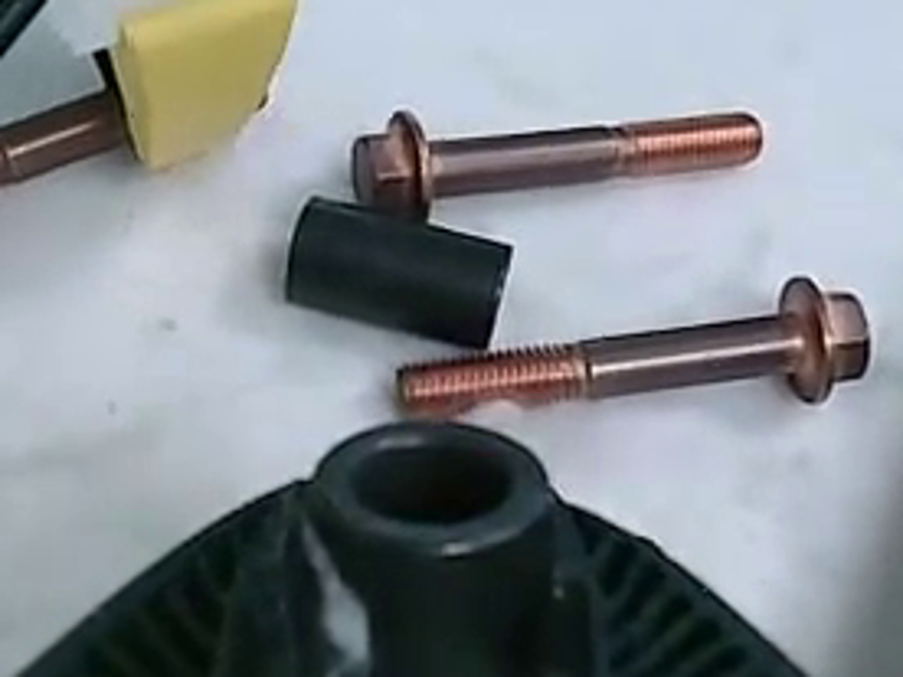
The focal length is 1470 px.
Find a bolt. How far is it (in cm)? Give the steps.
Position in the image: (813, 341)
Edge pixels: (481, 353), (870, 339)
Apparent span = √((870 - 481)² + (353 - 339)²) = 389 px
Physical span ≈ 6.0 cm
Distance = focal length · physical span / apparent span = 1470 · 6.0 / 389 = 22.7 cm
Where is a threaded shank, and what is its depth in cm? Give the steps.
Position in the image: (440, 390)
Edge pixels: (397, 394), (585, 369)
Apparent span = √((585 - 397)² + (394 - 369)²) = 190 px
Physical span ≈ 2.9 cm
Distance = focal length · physical span / apparent span = 1470 · 2.9 / 190 = 22.4 cm
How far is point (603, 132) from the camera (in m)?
0.251
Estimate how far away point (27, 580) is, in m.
0.204
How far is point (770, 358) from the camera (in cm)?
22.9
